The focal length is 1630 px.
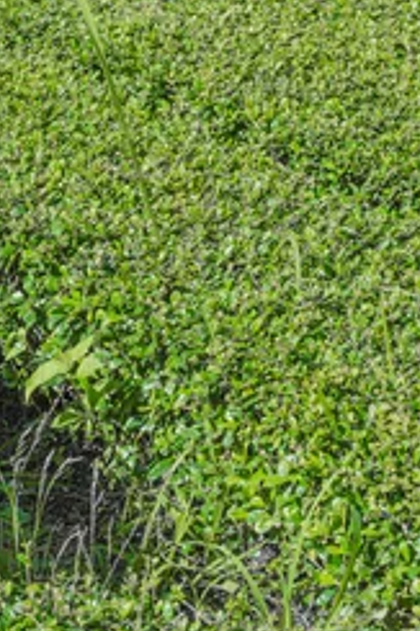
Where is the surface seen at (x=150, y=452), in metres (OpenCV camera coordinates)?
(-0.14, 0.33, 3.94)

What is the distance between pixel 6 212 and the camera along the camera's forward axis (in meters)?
4.52

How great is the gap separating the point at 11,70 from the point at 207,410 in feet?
6.39

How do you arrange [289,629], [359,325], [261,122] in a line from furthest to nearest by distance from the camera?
[261,122] > [359,325] > [289,629]

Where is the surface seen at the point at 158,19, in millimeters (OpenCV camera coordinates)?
(-178, -1021, 5618)

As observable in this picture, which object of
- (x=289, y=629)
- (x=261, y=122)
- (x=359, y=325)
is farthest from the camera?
(x=261, y=122)

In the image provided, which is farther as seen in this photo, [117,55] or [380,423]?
[117,55]

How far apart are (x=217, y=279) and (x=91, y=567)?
952mm

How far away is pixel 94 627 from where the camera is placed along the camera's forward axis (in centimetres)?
336

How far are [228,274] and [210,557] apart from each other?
80 cm

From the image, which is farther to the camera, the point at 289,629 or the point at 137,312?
the point at 137,312

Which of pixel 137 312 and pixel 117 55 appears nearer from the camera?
pixel 137 312

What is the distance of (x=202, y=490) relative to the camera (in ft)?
12.2

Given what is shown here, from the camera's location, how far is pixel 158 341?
4.04 metres

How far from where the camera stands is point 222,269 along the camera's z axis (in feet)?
14.1

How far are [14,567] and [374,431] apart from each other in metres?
0.92

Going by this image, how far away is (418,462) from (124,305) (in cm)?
91

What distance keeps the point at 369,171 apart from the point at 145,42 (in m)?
1.08

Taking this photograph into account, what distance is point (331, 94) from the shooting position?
5.14m

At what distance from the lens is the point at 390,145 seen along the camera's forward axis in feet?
16.0

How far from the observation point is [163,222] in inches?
175

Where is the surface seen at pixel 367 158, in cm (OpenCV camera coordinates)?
(46, -46, 481)

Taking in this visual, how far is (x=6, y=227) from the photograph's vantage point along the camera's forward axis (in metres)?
4.47
